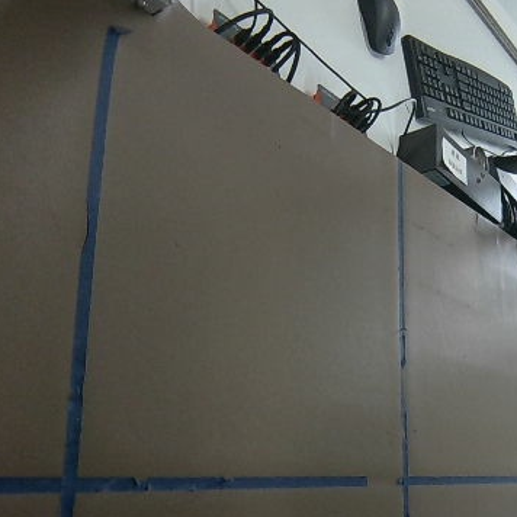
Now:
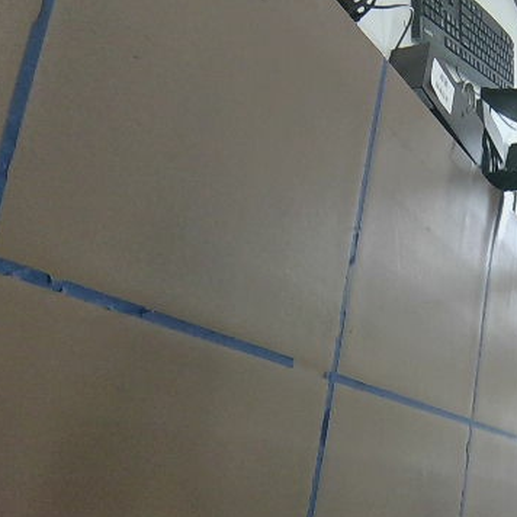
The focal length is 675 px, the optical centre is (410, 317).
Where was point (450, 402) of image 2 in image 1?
out of view
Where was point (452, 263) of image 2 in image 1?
[495, 330]
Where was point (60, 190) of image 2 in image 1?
[131, 394]
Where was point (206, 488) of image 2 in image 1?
out of view
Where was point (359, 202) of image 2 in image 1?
[399, 304]
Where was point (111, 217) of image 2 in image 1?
[180, 402]
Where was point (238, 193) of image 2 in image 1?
[289, 337]
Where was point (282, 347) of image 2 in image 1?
[353, 470]
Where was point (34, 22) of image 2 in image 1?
[82, 245]
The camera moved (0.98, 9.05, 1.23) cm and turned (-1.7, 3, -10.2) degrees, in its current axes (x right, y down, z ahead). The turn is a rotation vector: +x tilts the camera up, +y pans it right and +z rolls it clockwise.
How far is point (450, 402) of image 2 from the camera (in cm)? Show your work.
Same point in image 1: out of view, so can't triangulate
Depth by eye ~ 102.7 cm
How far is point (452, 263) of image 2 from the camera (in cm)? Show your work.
Same point in image 1: (495, 330)
Lens distortion: small
Without the rotation = (495, 330) rotated by (1.7, -3, 10.2) degrees = (458, 322)
Parallax in y = 322 - 263 = 59 px
Pixels from centre = 322 - 317 = 5 px
Depth = (focal length * move down - pixels from centre * move ahead) / parallax = (675 * 9.05 - 5 * 1.23) / 59 = (6108.75 - 6.15) / 59 = 6102.6 / 59 = 103.4 cm
